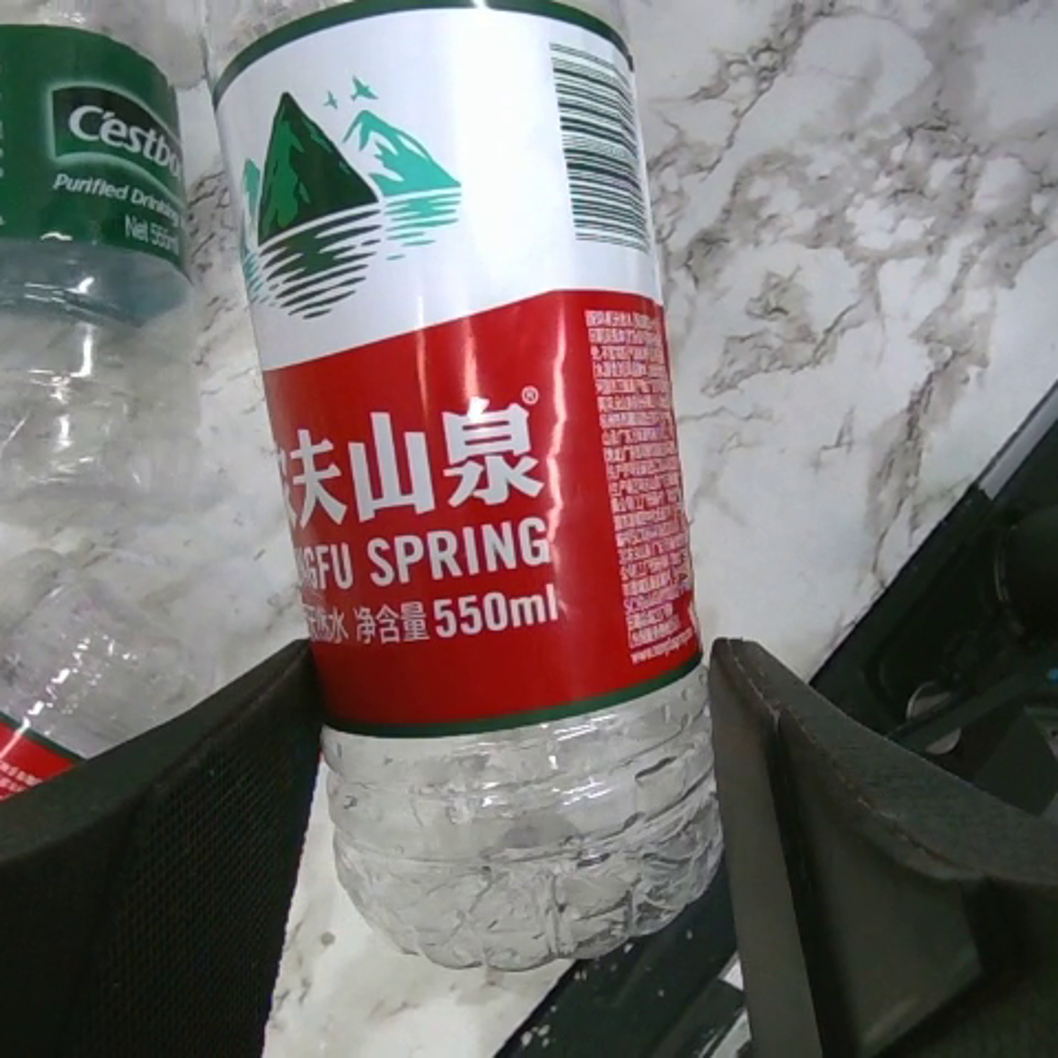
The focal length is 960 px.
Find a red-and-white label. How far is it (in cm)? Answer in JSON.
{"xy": [428, 131], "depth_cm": 11.5}
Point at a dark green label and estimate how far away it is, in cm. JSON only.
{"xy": [45, 104], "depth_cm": 22.9}
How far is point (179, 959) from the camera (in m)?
0.09
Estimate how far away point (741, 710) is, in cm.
12.3
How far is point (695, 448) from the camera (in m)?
0.37
